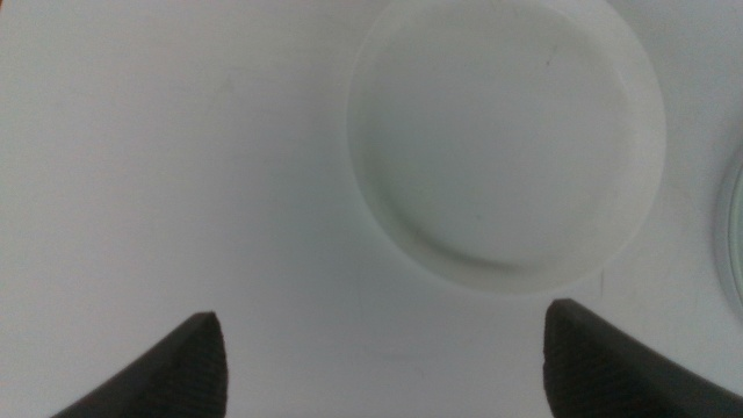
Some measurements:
<question>Which way should I jog the tool to line it up with the white bowl near (507,139), left or right?</question>
<answer>Right</answer>
<question>how far ahead along the gripper direction is the white bowl near (507,139)</question>
<answer>198 millimeters</answer>
